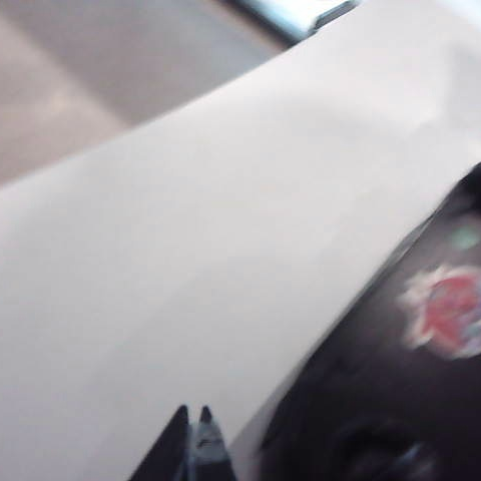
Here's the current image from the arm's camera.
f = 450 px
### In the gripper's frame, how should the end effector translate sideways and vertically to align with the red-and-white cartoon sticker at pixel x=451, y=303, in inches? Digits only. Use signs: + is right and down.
(3.6, 1.0)

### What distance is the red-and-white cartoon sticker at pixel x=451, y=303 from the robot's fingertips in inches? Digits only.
4.8

